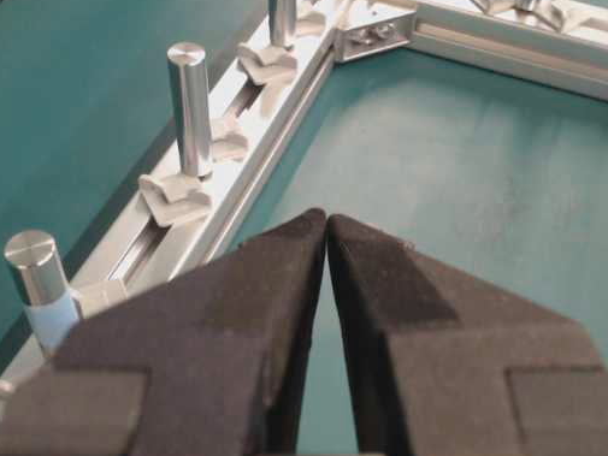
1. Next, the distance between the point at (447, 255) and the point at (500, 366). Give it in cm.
21.6 centimeters
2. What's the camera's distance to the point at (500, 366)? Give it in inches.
Maybe 3.0 inches.
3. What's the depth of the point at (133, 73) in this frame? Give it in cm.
The camera is 34.8 centimeters from the point at (133, 73).
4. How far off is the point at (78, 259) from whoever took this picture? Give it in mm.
Maybe 279 millimeters.
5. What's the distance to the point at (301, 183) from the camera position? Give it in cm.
About 30.9 centimeters.
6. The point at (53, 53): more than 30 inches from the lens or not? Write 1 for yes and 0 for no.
0
